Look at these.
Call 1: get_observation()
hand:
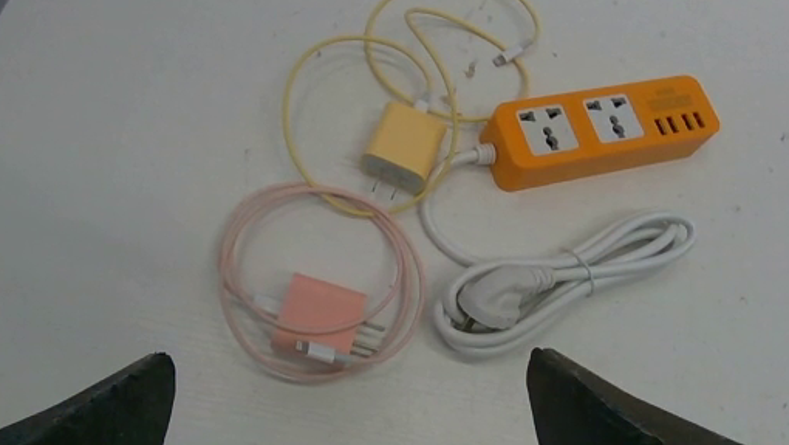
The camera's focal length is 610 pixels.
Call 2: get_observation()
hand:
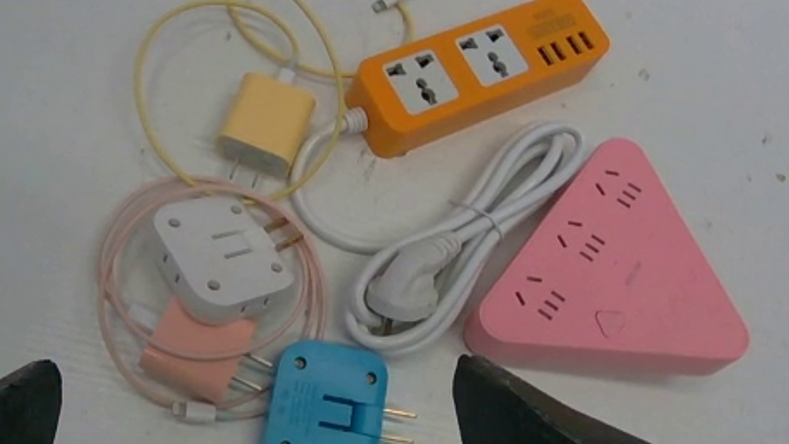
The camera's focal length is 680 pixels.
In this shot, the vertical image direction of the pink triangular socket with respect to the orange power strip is down.
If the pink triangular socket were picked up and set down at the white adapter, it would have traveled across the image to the left.
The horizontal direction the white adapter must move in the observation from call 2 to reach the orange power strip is right.
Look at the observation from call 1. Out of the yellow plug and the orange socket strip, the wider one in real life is the orange socket strip.
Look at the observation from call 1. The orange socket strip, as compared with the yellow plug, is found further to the right in the image.
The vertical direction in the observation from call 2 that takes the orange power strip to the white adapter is down.
